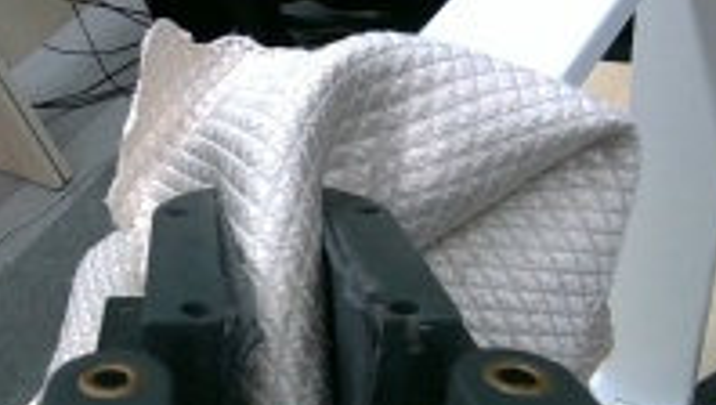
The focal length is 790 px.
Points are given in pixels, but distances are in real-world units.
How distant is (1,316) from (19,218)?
12.95 inches

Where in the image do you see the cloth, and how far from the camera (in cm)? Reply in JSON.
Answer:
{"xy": [395, 160], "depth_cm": 10.9}

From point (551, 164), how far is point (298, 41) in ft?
5.822

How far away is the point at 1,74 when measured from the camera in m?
1.637

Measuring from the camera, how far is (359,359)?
0.263ft

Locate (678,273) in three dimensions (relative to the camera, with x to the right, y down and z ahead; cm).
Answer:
(12.5, 2.8, 34.5)

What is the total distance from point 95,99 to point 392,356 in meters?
2.169

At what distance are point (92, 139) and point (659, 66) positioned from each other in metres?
1.861

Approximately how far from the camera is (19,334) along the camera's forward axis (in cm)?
151.9

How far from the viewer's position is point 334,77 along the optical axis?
0.339ft

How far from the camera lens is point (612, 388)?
399 mm

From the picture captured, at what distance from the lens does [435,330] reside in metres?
0.077

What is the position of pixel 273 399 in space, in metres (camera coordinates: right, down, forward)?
(-0.009, 0.020, 0.081)

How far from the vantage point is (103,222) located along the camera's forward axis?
5.620 ft

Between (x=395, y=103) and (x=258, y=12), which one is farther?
(x=258, y=12)

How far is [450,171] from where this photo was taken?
11.3 cm
